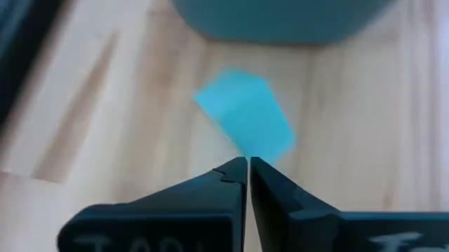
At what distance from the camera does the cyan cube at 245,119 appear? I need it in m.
0.124 m
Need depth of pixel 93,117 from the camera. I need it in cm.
13.0 cm
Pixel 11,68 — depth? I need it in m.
0.141 m
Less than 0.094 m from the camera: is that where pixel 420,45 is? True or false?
False
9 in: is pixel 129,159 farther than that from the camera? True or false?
False
